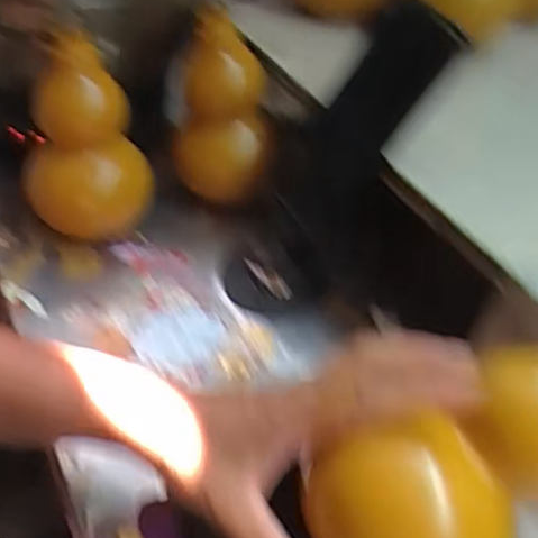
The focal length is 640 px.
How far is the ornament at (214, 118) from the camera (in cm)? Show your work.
Opposite edges: (226, 14), (199, 198)
Physical size ≈ 16.0 cm
Size in the image = √((226 - 199)² + (198 - 14)²) = 186 px
Depth = focal length · physical size / size in the image = 640 · 16.0 / 186 = 55.1 cm
